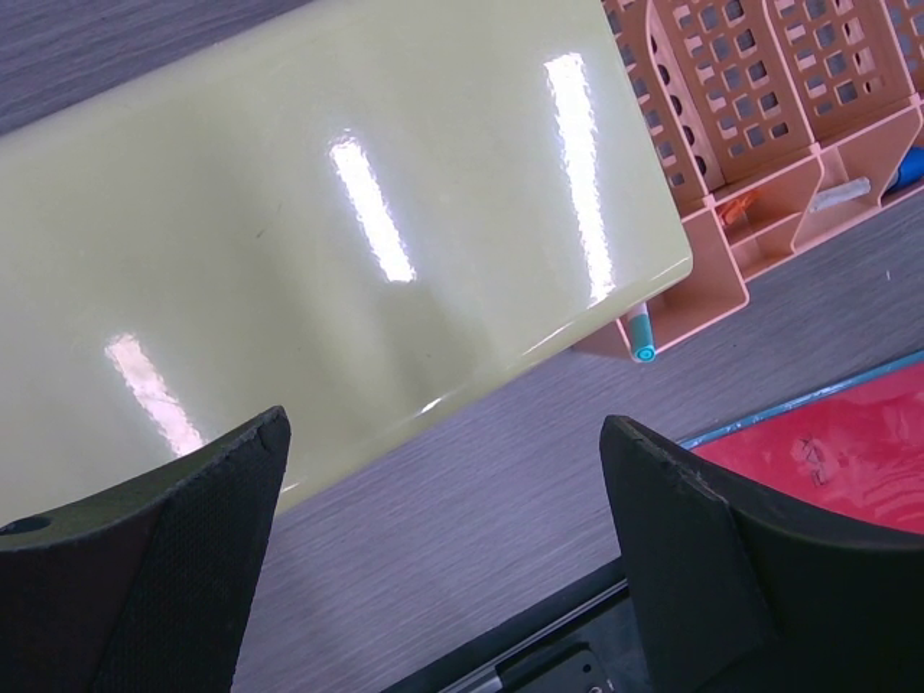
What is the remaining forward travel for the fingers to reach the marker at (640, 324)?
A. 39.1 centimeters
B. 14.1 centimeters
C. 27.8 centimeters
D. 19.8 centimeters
B. 14.1 centimeters
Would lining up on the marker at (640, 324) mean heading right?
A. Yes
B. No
A. Yes
